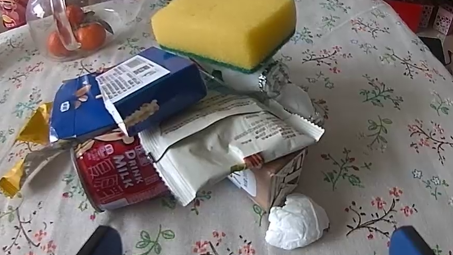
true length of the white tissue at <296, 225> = 1.6 inches
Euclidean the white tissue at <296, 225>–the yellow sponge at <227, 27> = 5.0 inches
